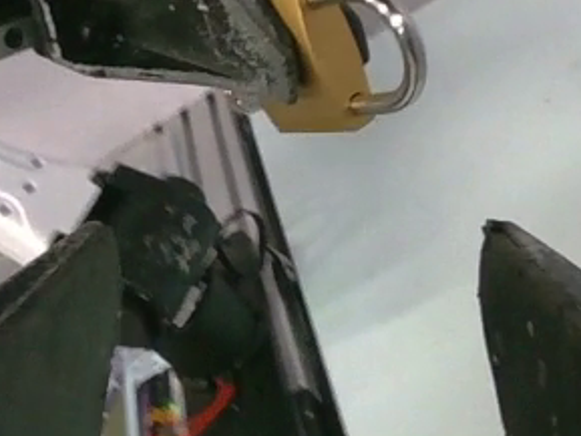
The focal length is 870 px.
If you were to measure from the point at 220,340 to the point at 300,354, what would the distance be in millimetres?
51

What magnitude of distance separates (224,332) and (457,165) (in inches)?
7.60

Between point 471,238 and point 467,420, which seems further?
point 471,238

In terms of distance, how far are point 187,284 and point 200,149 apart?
0.926ft

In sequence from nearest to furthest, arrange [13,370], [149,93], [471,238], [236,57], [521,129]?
[13,370] → [236,57] → [471,238] → [521,129] → [149,93]

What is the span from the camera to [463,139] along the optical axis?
60.2 centimetres

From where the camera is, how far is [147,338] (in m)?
0.50

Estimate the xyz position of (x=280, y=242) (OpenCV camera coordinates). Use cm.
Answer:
(-0.7, 1.7, 63.4)

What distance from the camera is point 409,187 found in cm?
59.9

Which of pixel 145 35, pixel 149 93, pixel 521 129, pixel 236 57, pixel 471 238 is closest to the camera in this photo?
pixel 236 57

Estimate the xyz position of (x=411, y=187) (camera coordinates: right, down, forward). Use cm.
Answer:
(8.3, -2.1, 59.7)

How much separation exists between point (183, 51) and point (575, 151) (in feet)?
1.26

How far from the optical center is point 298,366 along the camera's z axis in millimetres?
540

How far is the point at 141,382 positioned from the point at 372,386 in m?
0.18

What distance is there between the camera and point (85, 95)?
79.9 centimetres

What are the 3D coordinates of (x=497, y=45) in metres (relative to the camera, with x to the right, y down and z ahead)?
(0.157, -0.131, 0.645)

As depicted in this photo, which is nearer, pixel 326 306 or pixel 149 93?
pixel 326 306

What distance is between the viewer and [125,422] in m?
0.60

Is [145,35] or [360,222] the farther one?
[360,222]

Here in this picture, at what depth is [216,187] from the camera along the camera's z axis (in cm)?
71.3

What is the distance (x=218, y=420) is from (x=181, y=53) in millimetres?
368

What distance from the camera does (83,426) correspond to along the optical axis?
0.13 meters

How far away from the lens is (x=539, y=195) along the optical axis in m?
0.53
